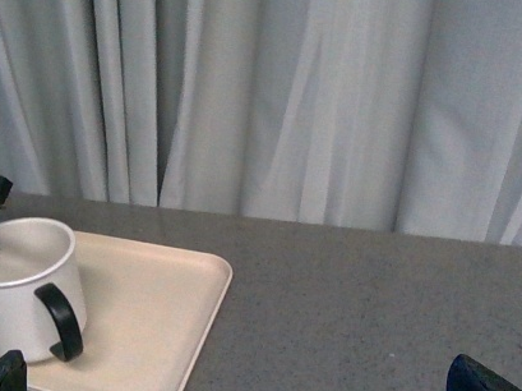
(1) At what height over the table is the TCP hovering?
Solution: 23.8 centimeters.
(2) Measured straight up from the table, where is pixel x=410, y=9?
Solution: 24.4 centimeters.
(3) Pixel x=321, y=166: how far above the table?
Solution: 8.1 centimeters.
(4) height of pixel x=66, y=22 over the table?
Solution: 22.5 centimeters.
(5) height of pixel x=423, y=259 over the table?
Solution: 0.0 centimeters.
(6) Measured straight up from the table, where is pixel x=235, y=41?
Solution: 21.0 centimeters.
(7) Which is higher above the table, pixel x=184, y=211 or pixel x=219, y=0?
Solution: Pixel x=219, y=0.
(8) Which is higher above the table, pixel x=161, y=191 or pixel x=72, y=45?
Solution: Pixel x=72, y=45.
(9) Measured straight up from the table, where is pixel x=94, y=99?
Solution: 13.8 centimeters.
